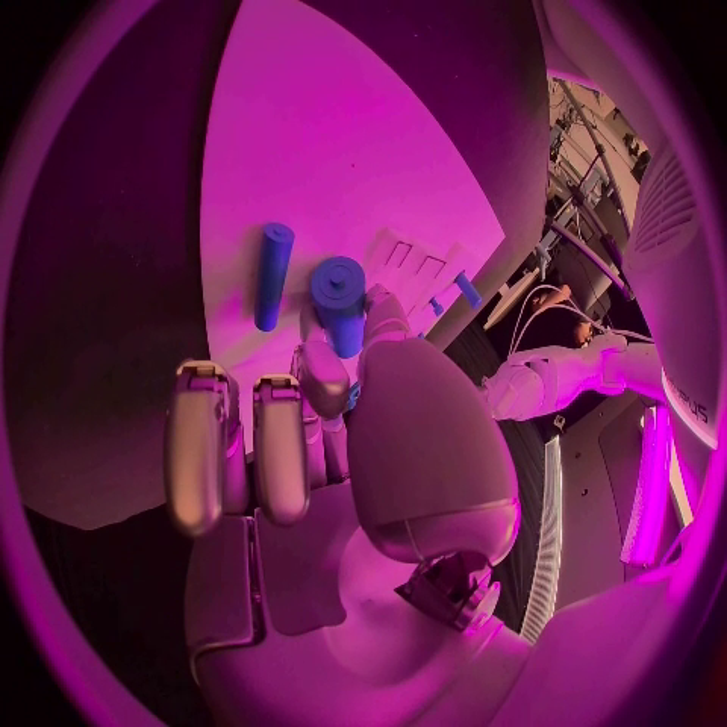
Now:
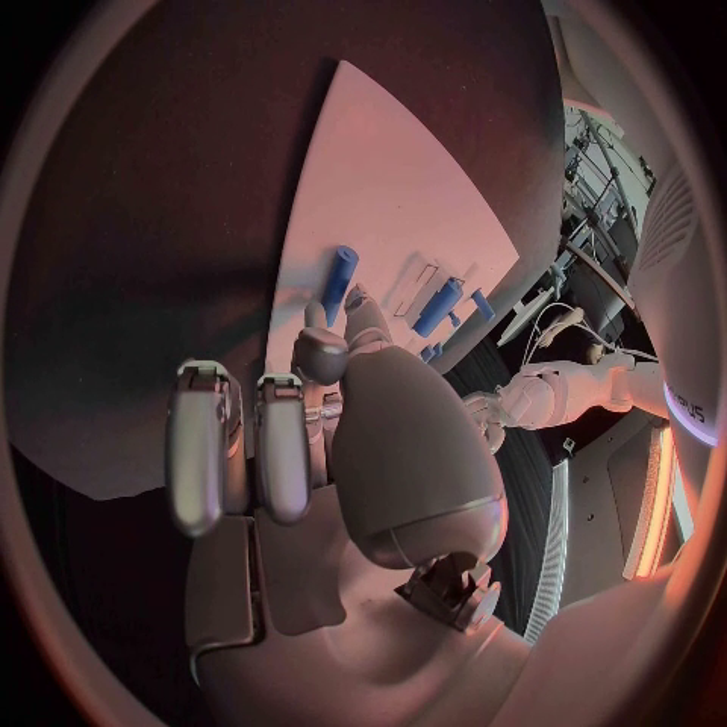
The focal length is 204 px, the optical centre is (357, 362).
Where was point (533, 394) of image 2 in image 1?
[521, 385]
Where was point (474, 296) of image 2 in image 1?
[458, 279]
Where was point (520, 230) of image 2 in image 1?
[506, 207]
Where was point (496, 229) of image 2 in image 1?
[479, 204]
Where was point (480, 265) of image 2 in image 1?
[463, 245]
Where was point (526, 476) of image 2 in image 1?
[517, 457]
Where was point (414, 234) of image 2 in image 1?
[379, 208]
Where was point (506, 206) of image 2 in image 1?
[490, 178]
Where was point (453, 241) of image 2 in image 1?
[430, 217]
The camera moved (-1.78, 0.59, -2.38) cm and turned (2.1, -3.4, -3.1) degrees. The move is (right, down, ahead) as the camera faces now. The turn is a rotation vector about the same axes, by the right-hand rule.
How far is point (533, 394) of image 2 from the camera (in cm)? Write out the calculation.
Same point in image 1: (521, 385)
Lens distortion: too large to triangulate
Depth by eye ≈ 31.1 cm
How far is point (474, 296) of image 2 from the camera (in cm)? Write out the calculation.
Same point in image 1: (458, 279)
Lens distortion: too large to triangulate
Depth by eye ≈ 26.3 cm
